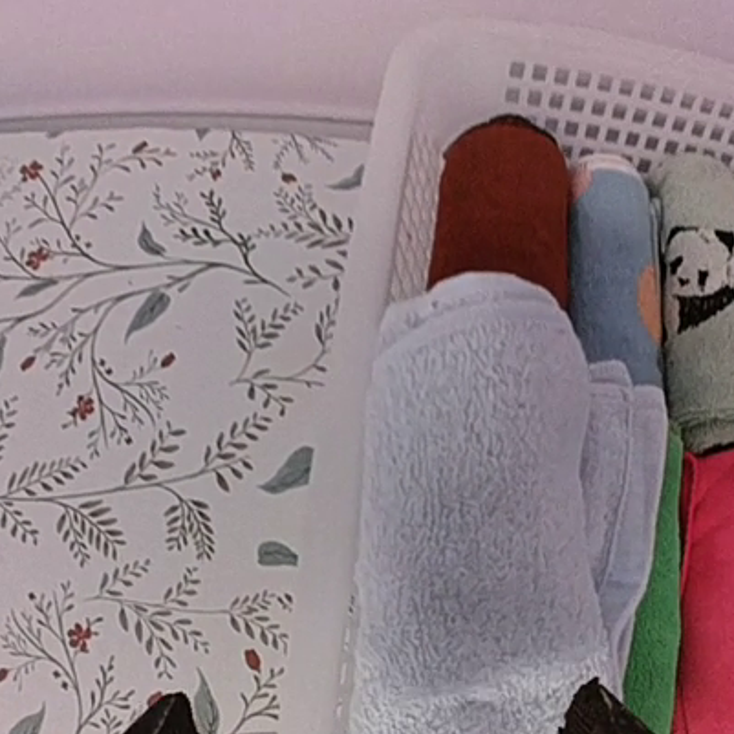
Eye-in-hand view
Q: If the arm reached for the image centre instead of the panda, which way would it be off from the panda, left or right?
A: Left
Q: If we cropped this photo down to only its right half, would the part of the light blue towel at (482,636) still be in it?
A: Yes
Q: To centre the white basket at (639,101) in a zoomed-in view, which direction should the view window pan, right or left?
A: Right
